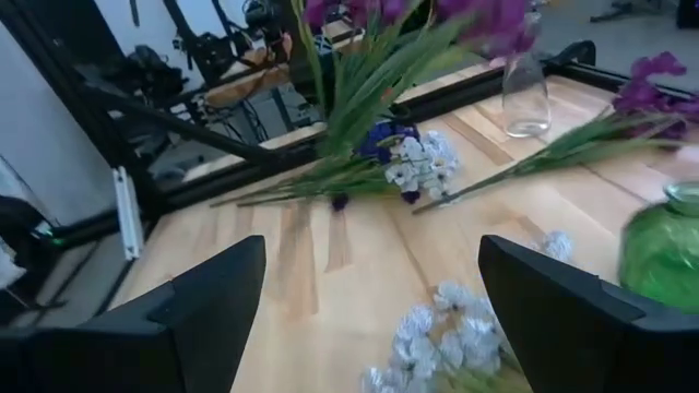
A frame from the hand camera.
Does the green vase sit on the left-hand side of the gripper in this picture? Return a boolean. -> false
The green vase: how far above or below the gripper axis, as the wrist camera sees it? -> 6.7 cm down
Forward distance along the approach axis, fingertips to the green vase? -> 9.7 cm
